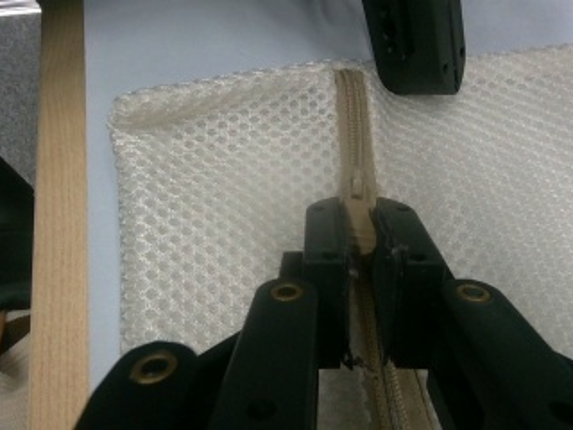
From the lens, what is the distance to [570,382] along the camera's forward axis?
4.7cm

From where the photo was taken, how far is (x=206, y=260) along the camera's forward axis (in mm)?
116

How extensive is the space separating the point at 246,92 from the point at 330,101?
1.14 inches

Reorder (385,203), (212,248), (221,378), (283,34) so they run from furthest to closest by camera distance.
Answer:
1. (283,34)
2. (212,248)
3. (385,203)
4. (221,378)

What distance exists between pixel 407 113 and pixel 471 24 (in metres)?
0.054

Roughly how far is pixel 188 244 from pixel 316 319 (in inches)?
2.57

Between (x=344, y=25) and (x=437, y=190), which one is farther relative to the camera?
(x=344, y=25)

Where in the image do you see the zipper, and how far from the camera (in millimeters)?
[351,115], 125 millimeters

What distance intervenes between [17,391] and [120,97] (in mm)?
125

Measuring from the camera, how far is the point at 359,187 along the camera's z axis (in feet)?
0.348

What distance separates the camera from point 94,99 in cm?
14.0

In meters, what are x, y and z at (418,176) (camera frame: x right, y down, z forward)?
(0.044, -0.013, 0.125)

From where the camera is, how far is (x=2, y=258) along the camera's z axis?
9.08 inches

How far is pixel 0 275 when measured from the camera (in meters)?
0.221

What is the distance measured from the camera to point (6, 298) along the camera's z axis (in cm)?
20.8

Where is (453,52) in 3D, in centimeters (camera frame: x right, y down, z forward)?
(5.4, -5.2, 12.0)

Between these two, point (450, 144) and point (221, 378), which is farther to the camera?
point (450, 144)

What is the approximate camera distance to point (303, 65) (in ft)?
0.455
